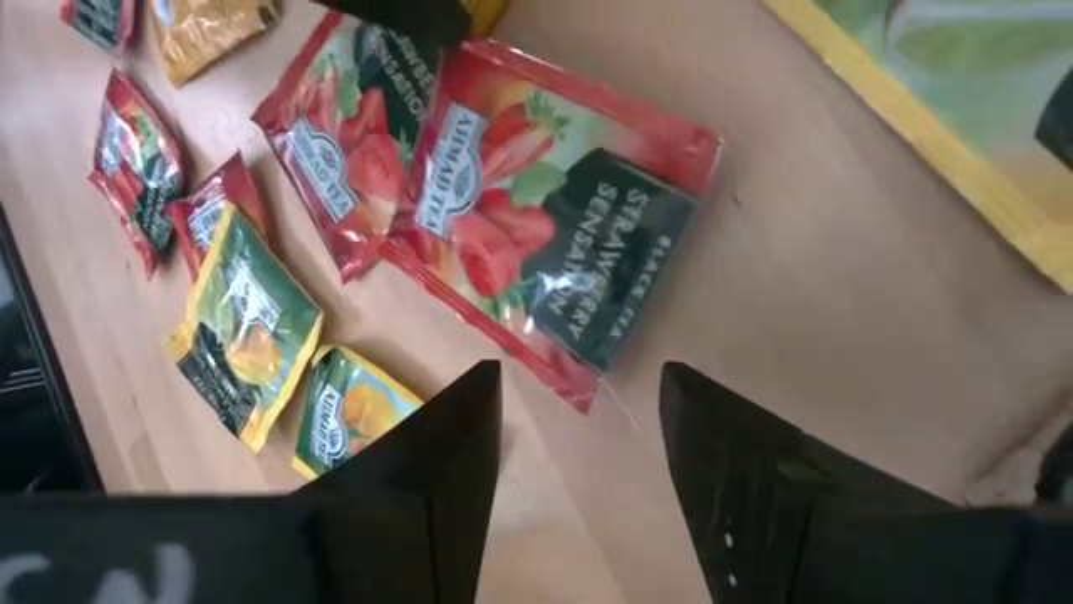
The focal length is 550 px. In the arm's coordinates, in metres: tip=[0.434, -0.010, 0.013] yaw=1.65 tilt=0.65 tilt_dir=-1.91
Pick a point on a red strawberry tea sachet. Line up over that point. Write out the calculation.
Red strawberry tea sachet: at (136, 177)
Going straight down, the gripper lands at: (629, 375)
Gap right in the picture ≈ -0.233 m
Gap up in the picture ≈ 0.060 m
Picture right, in the arm's axes = (cos(yaw), sin(yaw)) = (cos(1.65), sin(1.65)) = (-0.079, 0.997)
Picture up, in the arm's axes = (-sin(yaw), cos(yaw)) = (-0.997, -0.079)
Move = gap right × picture right + gap up × picture up = -0.233 × (-0.079, 0.997) + 0.060 × (-0.997, -0.079) = (-0.041, -0.237) m
Target = tip + move = (0.434, -0.010) + (-0.041, -0.237) = (0.393, -0.247) m
Distance to move = √((-0.041)² + (-0.237)²) = 0.241 m
Lined up to begin with (within 0.02 m)? 0.241 ≥ 0.02, so no
